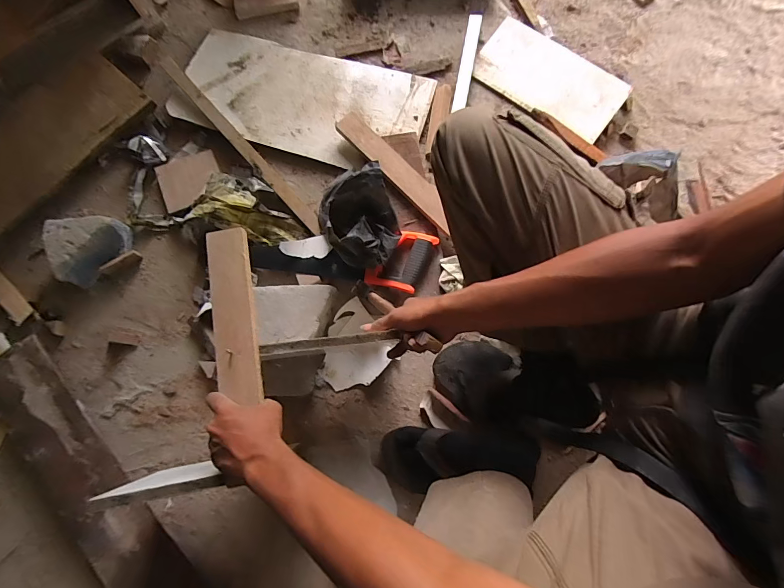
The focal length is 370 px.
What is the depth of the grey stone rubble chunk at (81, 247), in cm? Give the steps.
Opposite edges: (41, 240), (133, 240)
True size ≈ 18.2 cm
Size in pixels = 133 - 41 = 92 px
Depth = focal length × true size / size in pixels = 370 × 18.2 / 92 = 73.2 cm
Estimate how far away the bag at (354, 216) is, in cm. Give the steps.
Opposite edges: (343, 173), (373, 269)
True size ≈ 18.3 cm
Size in pixels = √((373 - 343)² + (269 - 173)²) = 101 px
Depth = focal length × true size / size in pixels = 370 × 18.3 / 101 = 67.0 cm
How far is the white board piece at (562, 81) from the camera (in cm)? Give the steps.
Opposite edges: (484, 44), (612, 119)
True size ≈ 33.8 cm
Size in pixels = √((612 - 484)² + (119 - 44)²) = 148 px
Depth = focal length × true size / size in pixels = 370 × 33.8 / 148 = 84.5 cm
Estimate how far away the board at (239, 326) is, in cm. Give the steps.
Opposite edges: (224, 230), (242, 404)
True size ≈ 24.1 cm
Size in pixels = √((242 - 224)² + (404 - 230)²) = 175 px
Depth = focal length × true size / size in pixels = 370 × 24.1 / 175 = 51.0 cm
